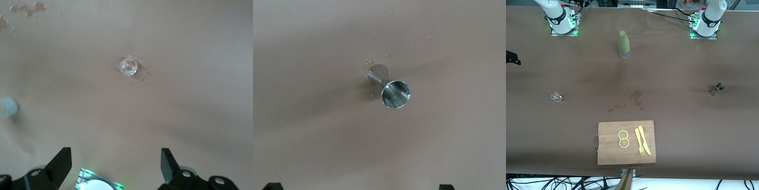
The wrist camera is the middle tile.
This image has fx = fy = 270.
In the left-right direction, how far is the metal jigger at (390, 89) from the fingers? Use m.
Right by 0.030m.
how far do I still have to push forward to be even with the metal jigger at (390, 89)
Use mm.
290mm.
